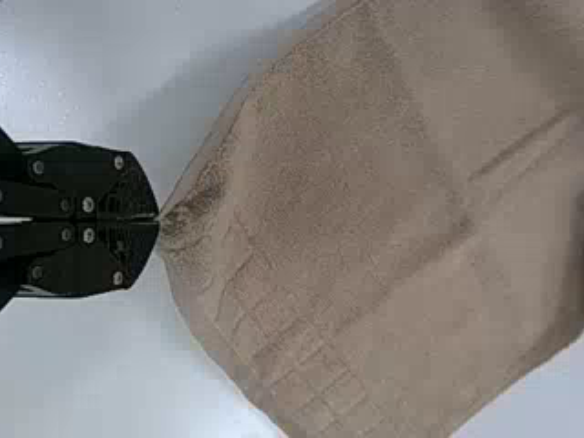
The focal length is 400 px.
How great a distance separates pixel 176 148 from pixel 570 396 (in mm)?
463

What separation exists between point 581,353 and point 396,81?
13.48 inches

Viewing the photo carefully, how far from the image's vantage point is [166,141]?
0.900 feet

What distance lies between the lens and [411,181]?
332mm

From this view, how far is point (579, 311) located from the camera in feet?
1.295

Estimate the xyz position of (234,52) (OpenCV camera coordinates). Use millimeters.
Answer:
(-40, -116, 273)

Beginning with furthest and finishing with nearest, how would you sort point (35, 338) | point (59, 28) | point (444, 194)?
point (444, 194) > point (35, 338) > point (59, 28)

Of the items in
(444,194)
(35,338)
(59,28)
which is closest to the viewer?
(59,28)

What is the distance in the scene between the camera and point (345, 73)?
299mm

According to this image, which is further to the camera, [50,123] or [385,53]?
[385,53]

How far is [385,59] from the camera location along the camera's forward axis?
30.0 centimetres

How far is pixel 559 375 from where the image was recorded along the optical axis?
406mm

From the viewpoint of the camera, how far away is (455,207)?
345 millimetres

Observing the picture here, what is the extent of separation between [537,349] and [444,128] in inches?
9.81

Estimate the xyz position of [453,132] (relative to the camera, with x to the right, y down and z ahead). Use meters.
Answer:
(0.135, -0.073, 0.331)

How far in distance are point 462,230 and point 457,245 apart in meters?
0.014

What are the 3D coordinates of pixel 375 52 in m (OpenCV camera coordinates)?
(0.062, -0.126, 0.297)

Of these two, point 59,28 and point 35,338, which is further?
point 35,338

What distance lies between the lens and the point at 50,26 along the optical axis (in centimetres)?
24.2

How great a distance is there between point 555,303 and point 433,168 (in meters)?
0.203

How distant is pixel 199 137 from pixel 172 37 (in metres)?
0.067

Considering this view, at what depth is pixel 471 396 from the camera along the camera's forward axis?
386 millimetres
